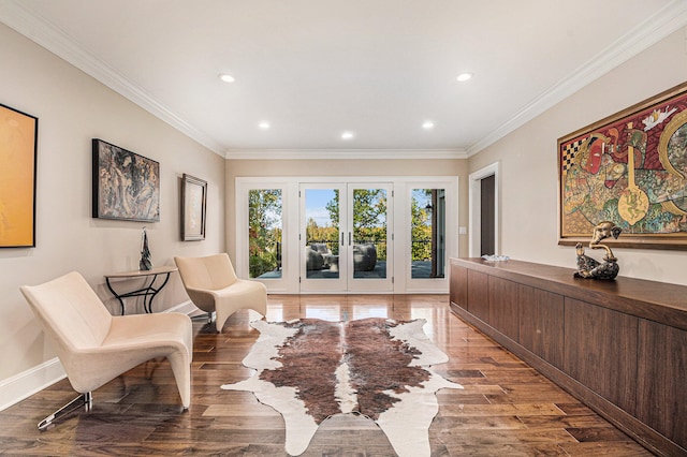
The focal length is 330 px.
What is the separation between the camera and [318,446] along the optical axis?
167 centimetres

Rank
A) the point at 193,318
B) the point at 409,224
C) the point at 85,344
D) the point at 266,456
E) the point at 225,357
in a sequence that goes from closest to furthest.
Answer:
the point at 266,456
the point at 85,344
the point at 225,357
the point at 193,318
the point at 409,224

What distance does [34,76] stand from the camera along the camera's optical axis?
2229mm

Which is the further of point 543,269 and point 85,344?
point 543,269

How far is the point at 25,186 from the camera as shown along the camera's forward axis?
2145 mm

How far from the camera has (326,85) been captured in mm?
3127

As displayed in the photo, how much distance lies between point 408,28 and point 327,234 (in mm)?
3842

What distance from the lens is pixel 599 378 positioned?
76.6 inches

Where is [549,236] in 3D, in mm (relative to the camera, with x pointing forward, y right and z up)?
(3381, 2134, -84)

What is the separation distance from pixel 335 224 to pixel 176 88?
3198 millimetres

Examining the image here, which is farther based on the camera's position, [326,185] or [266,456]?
[326,185]

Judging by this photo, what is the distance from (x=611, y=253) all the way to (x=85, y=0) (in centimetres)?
382

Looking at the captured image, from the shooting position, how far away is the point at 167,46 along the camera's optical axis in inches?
97.6

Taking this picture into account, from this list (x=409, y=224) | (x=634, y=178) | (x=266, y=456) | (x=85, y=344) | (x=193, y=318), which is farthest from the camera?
(x=409, y=224)

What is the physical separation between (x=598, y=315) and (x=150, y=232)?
3.99 meters

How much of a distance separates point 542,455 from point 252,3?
2.97 m

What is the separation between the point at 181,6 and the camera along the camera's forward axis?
2.04m

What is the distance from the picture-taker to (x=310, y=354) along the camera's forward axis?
2910 mm

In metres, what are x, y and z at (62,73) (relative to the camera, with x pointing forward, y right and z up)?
(2.45, -2.11, 1.16)

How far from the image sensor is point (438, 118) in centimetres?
407

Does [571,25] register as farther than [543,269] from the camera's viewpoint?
No

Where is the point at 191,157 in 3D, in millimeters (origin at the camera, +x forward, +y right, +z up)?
(4473, -2086, 980)

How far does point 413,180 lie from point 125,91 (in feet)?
13.8
